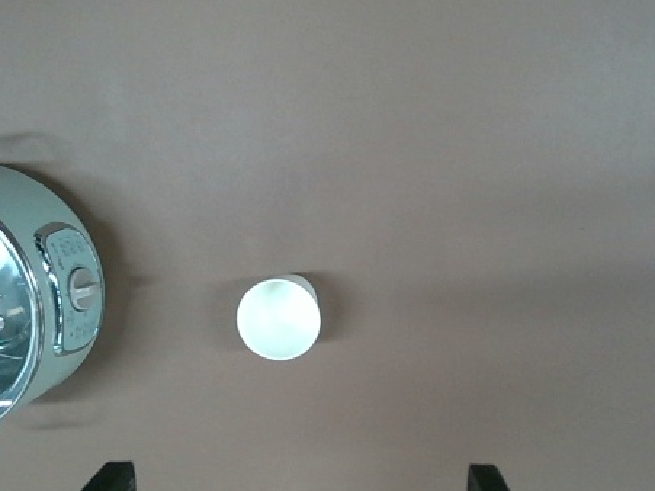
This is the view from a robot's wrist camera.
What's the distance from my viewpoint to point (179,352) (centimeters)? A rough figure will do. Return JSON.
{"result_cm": 61}
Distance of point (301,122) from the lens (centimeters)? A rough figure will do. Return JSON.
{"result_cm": 57}
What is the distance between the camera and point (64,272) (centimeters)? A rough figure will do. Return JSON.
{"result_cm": 50}
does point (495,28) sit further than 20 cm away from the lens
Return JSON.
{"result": true}
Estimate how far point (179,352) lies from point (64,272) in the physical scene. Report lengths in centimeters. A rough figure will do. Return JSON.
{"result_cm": 16}
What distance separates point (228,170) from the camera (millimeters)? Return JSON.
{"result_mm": 583}
